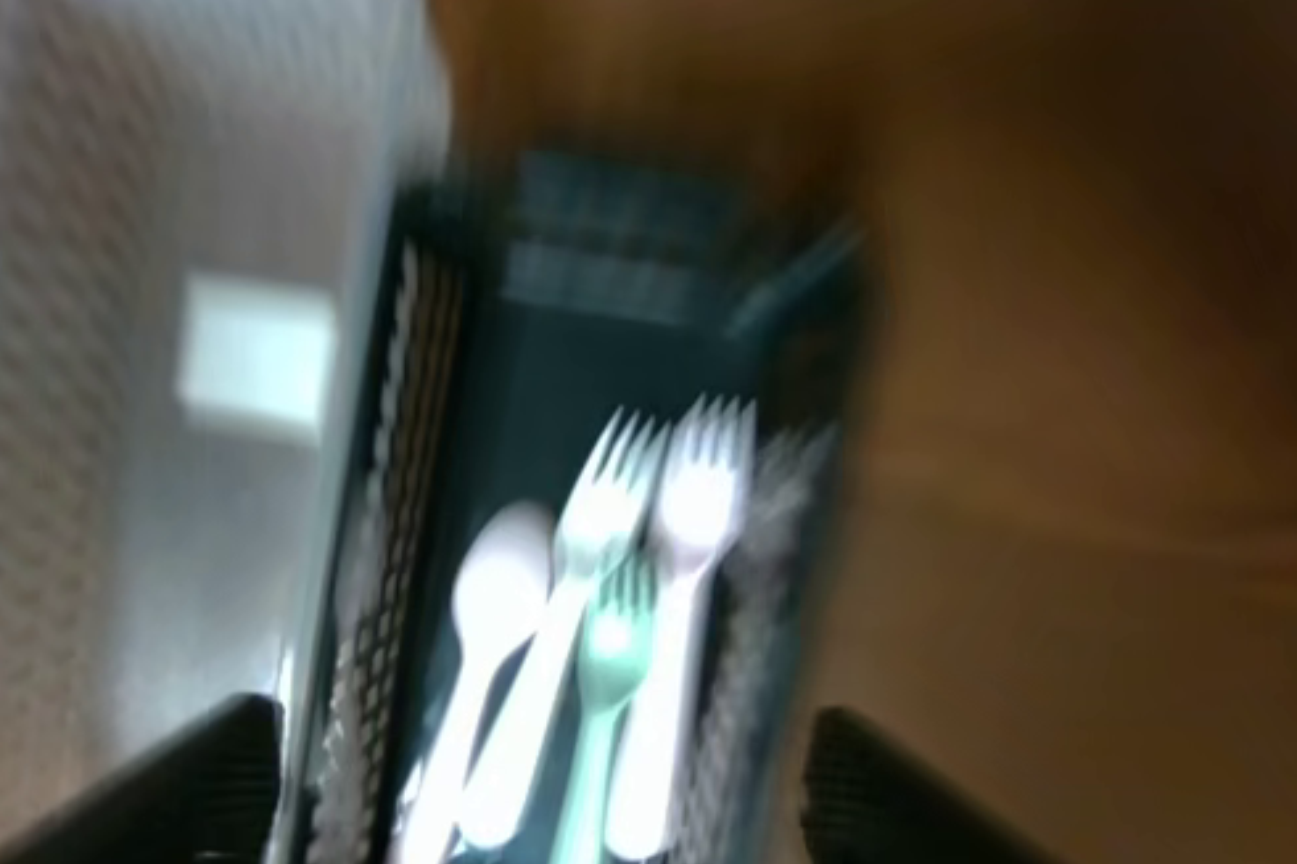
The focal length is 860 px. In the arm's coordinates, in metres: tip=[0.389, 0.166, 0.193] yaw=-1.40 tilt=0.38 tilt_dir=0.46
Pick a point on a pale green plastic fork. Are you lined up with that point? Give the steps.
Pale green plastic fork: pixel (611, 675)
Spot straight below the gripper: (609, 521)
Offset right in the picture ~ 0.001 m
Offset up in the picture ~ -0.052 m
Picture right, in the arm's axes = (cos(yaw), sin(yaw)) = (cos(-1.40), sin(-1.40)) = (0.170, -0.985)
Picture up, in the arm's axes = (-sin(yaw), cos(yaw)) = (0.985, 0.170)
Move = offset right * picture right + offset up * picture up = 0.001 * (0.170, -0.985) + (-0.052) * (0.985, 0.170) = (-0.051, -0.010) m
Target = tip + move = (0.389, 0.166) + (-0.051, -0.010) = (0.338, 0.156) m
Distance to move = sqrt((-0.051)**2 + (-0.010)**2) = 0.052 m
Lined up (within 0.02 m)? 0.052 >= 0.02, so no
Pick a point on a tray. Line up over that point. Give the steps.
Tray: pixel (392, 434)
Spot straight below the gripper: (609, 521)
Offset right in the picture ~ -0.060 m
Offset up in the picture ~ 0.032 m
Picture right, in the arm's axes = (cos(yaw), sin(yaw)) = (cos(-1.40), sin(-1.40)) = (0.170, -0.985)
Picture up, in the arm's axes = (-sin(yaw), cos(yaw)) = (0.985, 0.170)
Move = offset right * picture right + offset up * picture up = -0.060 * (0.170, -0.985) + 0.032 * (0.985, 0.170) = (0.021, 0.065) m
Target = tip + move = (0.389, 0.166) + (0.021, 0.065) = (0.410, 0.231) m
Distance to move = sqrt(0.021**2 + 0.065**2) = 0.068 m
Lined up already (within 0.02 m)? 0.068 >= 0.02, so no
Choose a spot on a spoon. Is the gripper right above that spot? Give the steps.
Spoon: pixel (490, 603)
Spot straight below the gripper: (609, 521)
Offset right in the picture ~ -0.041 m
Offset up in the picture ~ -0.028 m
Picture right, in the arm's axes = (cos(yaw), sin(yaw)) = (cos(-1.40), sin(-1.40)) = (0.170, -0.985)
Picture up, in the arm's axes = (-sin(yaw), cos(yaw)) = (0.985, 0.170)
Move = offset right * picture right + offset up * picture up = -0.041 * (0.170, -0.985) + (-0.028) * (0.985, 0.170) = (-0.035, 0.036) m
Target = tip + move = (0.389, 0.166) + (-0.035, 0.036) = (0.354, 0.202) m
Distance to move = sqrt((-0.035)**2 + 0.036**2) = 0.050 m
Lined up (within 0.02 m)? 0.050 >= 0.02, so no
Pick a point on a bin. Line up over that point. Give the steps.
Bin: pixel (122, 379)
Spot straight below the gripper: (609, 521)
Offset right in the picture ~ -0.183 m
Offset up in the picture ~ 0.049 m
Picture right, in the arm's axes = (cos(yaw), sin(yaw)) = (cos(-1.40), sin(-1.40)) = (0.170, -0.985)
Picture up, in the arm's axes = (-sin(yaw), cos(yaw)) = (0.985, 0.170)
Move = offset right * picture right + offset up * picture up = -0.183 * (0.170, -0.985) + 0.049 * (0.985, 0.170) = (0.017, 0.189) m
Target = tip + move = (0.389, 0.166) + (0.017, 0.189) = (0.406, 0.355) m
Distance to move = sqrt(0.017**2 + 0.189**2) = 0.190 m
Lined up already (within 0.02 m)? 0.190 >= 0.02, so no
